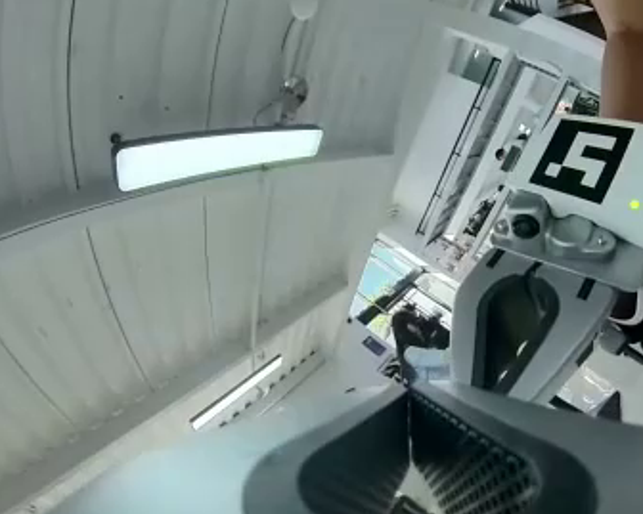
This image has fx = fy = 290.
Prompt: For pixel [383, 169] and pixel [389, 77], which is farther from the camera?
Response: pixel [383, 169]

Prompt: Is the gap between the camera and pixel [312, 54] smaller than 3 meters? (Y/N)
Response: Y.

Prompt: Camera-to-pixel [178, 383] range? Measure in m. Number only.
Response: 2.77

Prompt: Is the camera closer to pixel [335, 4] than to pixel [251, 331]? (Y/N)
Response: Y.

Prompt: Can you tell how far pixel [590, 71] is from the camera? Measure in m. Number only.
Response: 1.39

